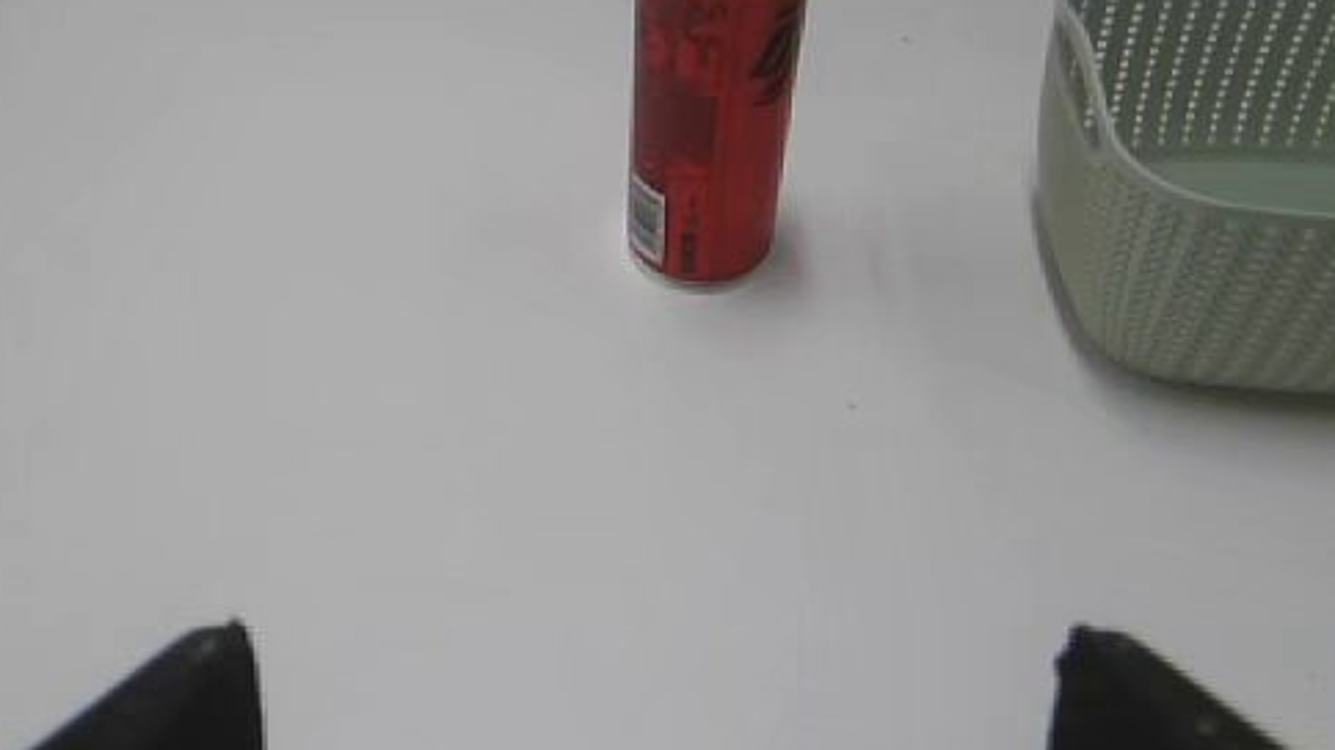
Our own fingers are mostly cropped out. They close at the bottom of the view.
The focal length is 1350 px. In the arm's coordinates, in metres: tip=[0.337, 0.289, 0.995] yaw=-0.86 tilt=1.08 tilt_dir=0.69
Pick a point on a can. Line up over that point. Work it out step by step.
Can: pixel (718, 73)
Going straight down, the gripper lands: below the picture
Offset right in the picture ≈ 0.029 m
Offset up in the picture ≈ 0.310 m
Picture right, in the arm's axes = (cos(yaw), sin(yaw)) = (cos(-0.86), sin(-0.86)) = (0.652, -0.758)
Picture up, in the arm's axes = (-sin(yaw), cos(yaw)) = (0.758, 0.652)
Move = offset right × picture right + offset up × picture up = 0.029 × (0.652, -0.758) + 0.310 × (0.758, 0.652) = (0.254, 0.180) m
New position = tip + move = (0.337, 0.289) + (0.254, 0.180) = (0.591, 0.469) m
Distance to move = √(0.254² + 0.180²) = 0.311 m
Lined up before moving (within 0.02 m)? 0.311 ≥ 0.02, so no
